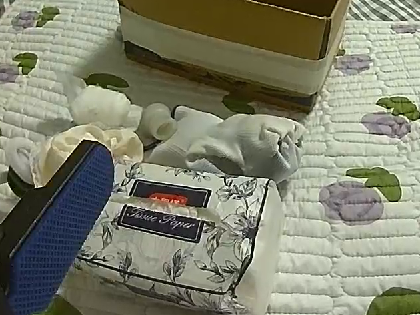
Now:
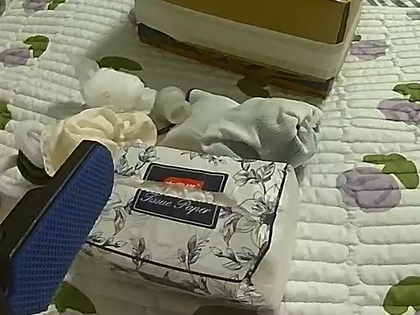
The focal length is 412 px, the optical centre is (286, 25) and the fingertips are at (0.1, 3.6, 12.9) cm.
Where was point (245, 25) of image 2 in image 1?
[228, 42]
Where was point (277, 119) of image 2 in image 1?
[259, 135]
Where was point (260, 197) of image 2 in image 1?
[242, 212]
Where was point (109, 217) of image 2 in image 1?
[97, 232]
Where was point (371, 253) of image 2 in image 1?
[354, 265]
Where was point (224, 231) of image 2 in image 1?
[208, 246]
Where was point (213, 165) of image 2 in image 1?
[197, 181]
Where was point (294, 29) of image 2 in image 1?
[277, 45]
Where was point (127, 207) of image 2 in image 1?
[114, 223]
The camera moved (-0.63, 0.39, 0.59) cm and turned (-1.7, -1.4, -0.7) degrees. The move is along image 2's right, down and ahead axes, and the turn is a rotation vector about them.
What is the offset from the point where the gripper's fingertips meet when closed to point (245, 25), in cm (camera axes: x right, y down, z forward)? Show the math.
Match in image 1: (228, 42)
Lens distortion: small
With the camera's turn undone = (228, 42) rotated by (1.7, 1.4, 0.7) degrees = (238, 29)
Shift in x = 238 - 245 = -7 px, too small to triangulate
Depth by eye ≈ 37.3 cm
Right of the camera = (x - centre x) × depth / focal length = (245 - 286) × 37.3 / 412 = -3.7 cm
Down from the camera = (y - centre y) × depth / focal length = (25 - 25) × 37.3 / 412 = 0.0 cm
From the fingertips = (right, down, depth) - fingertips = (-3.7, 0.0, 37.3) - (0.1, 3.6, 12.9) = (-3.8, -3.6, 24.4) cm
Between the fingers? no
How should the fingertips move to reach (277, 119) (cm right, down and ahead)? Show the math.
Match in image 1: (259, 135)
Lens distortion: small
With the camera's turn undone = (259, 135) rotated by (1.7, 1.4, 0.7) degrees = (268, 122)
Shift in x = 268 - 277 = -9 px, too small to triangulate
Depth by eye ≈ 26.9 cm
Right of the camera = (x - centre x) × depth / focal length = (277 - 286) × 26.9 / 412 = -0.6 cm
Down from the camera = (y - centre y) × depth / focal length = (119 - 25) × 26.9 / 412 = 6.1 cm
From the fingertips = (right, down, depth) - fingertips = (-0.6, 6.1, 26.9) - (0.1, 3.6, 12.9) = (-0.7, 2.5, 14.0) cm
Between the fingers? no
